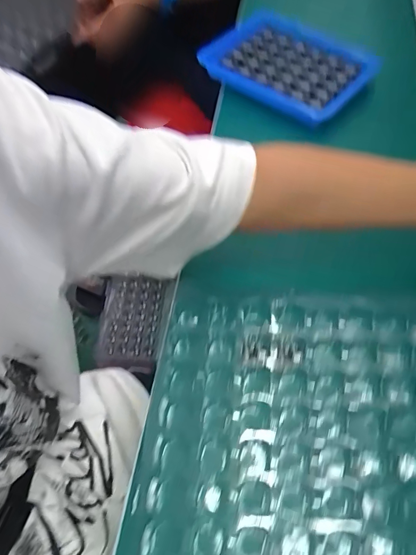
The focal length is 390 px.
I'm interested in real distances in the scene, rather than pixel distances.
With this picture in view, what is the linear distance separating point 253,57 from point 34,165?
19.36 inches

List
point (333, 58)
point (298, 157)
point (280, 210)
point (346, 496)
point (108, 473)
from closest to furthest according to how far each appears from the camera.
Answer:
point (346, 496) → point (298, 157) → point (280, 210) → point (108, 473) → point (333, 58)

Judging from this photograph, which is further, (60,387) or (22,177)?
(60,387)

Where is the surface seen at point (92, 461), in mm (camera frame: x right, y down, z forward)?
(-127, 209, 410)

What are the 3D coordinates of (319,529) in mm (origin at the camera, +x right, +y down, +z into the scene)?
(85, 190, 256)

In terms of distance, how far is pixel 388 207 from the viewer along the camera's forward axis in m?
0.35

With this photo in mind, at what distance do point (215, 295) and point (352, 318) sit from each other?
0.420 feet

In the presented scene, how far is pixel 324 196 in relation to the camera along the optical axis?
0.34 metres

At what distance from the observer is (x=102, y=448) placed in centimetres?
41.1

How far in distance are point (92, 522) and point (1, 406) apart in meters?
0.21

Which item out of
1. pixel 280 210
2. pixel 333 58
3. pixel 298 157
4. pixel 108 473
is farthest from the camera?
pixel 333 58

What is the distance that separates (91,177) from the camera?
0.804ft

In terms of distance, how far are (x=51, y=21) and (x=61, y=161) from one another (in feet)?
2.20

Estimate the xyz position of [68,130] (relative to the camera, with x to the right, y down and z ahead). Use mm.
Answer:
(-75, -77, 236)

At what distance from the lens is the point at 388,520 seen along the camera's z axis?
25.9 cm

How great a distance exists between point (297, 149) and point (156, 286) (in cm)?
70.7

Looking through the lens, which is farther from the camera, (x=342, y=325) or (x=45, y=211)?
(x=342, y=325)

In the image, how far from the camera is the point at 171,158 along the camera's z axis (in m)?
0.28

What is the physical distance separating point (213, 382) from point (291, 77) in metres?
0.47

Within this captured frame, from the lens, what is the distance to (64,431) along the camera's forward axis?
0.41 metres

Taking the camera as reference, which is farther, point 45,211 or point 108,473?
point 108,473

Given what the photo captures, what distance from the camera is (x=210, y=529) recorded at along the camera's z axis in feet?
0.85

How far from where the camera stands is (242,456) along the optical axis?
28.8 cm
